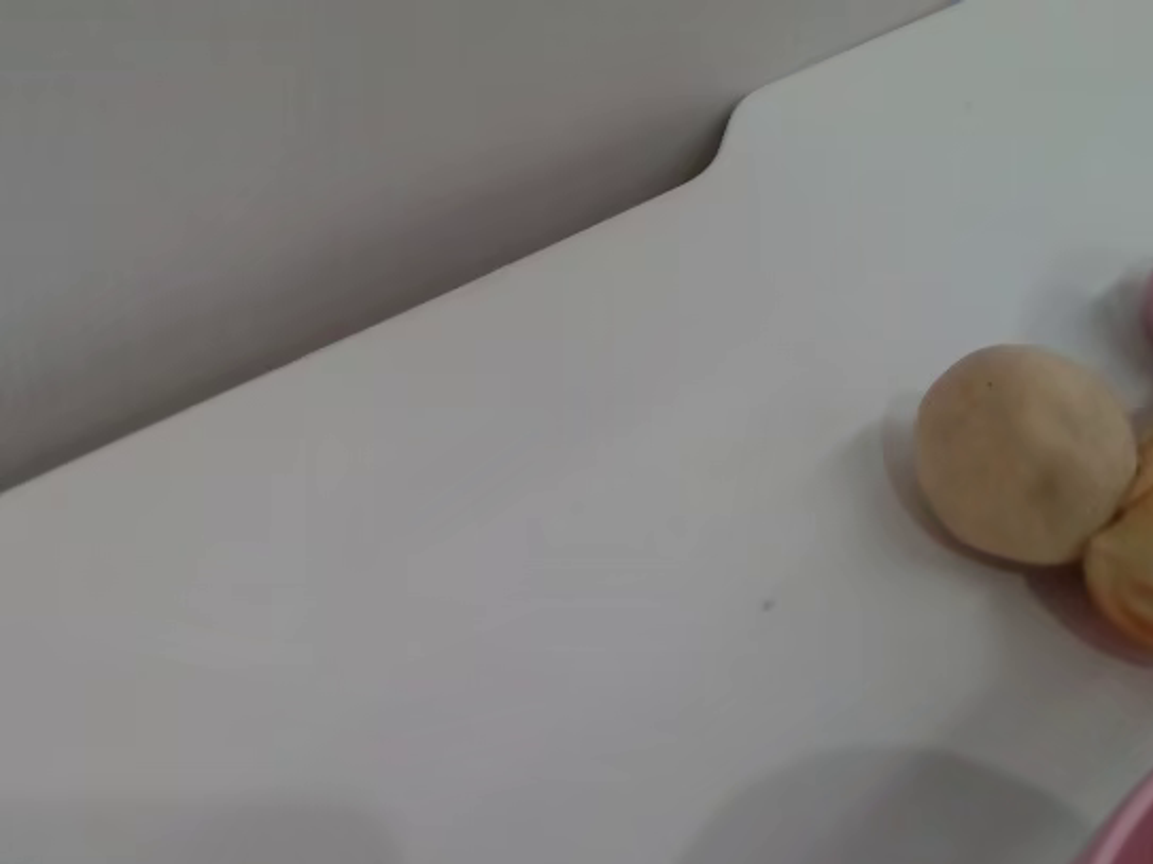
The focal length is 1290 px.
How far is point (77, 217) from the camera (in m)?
0.307
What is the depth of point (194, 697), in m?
0.298
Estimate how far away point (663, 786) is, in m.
0.311
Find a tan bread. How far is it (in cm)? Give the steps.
Location: (1026, 446)
Opposite edges: (921, 404), (1117, 502)
Span in the image = sqrt((1117 - 921)^2 + (502 - 404)^2) = 219 px
Physical span: about 6.0 cm
Depth = focal length * physical span / span in the image = 1290 * 6.0 / 219 = 35.3 cm
